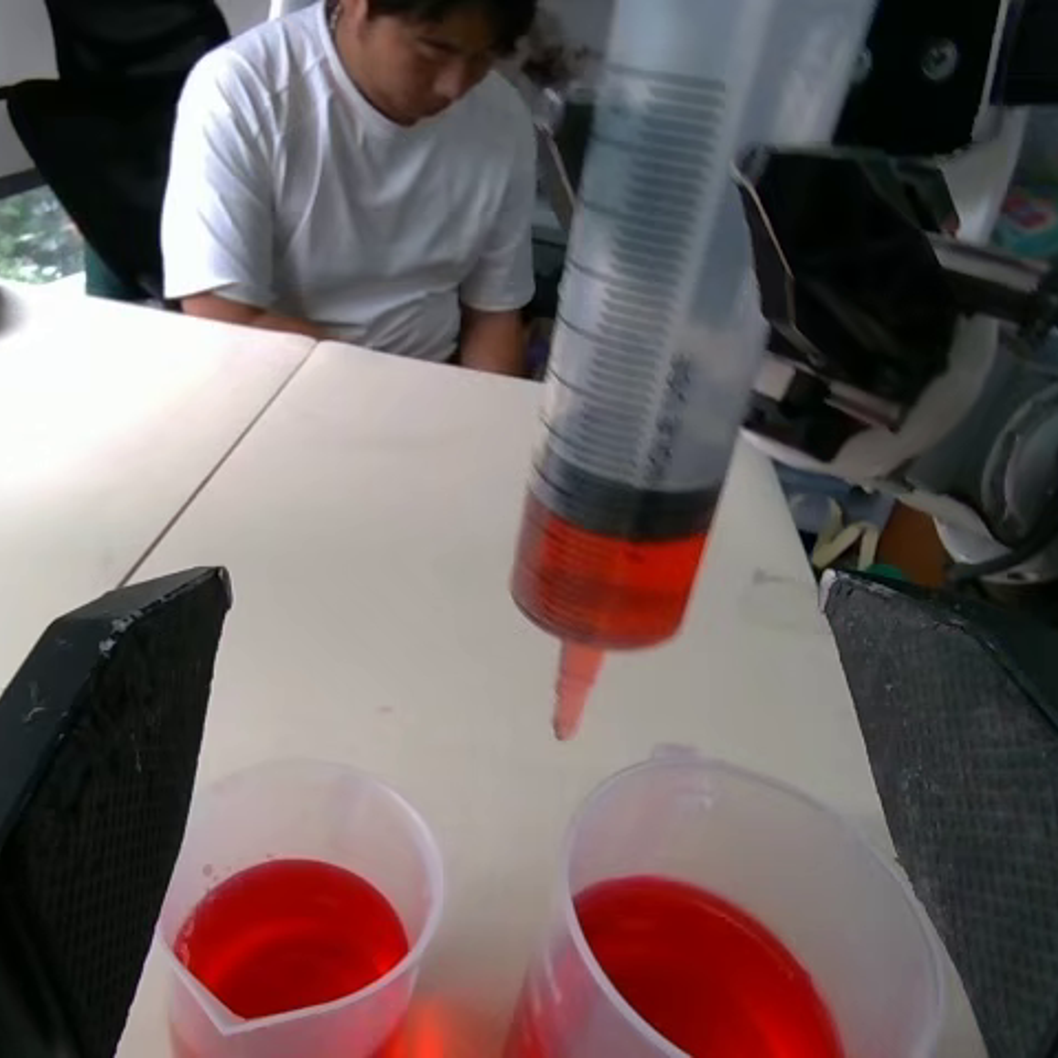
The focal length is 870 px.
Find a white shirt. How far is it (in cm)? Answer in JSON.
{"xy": [318, 210], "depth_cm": 101.3}
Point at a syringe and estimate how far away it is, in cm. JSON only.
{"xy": [660, 331], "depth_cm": 15.3}
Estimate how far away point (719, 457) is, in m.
0.17
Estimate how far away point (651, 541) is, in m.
0.18
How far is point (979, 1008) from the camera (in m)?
0.07
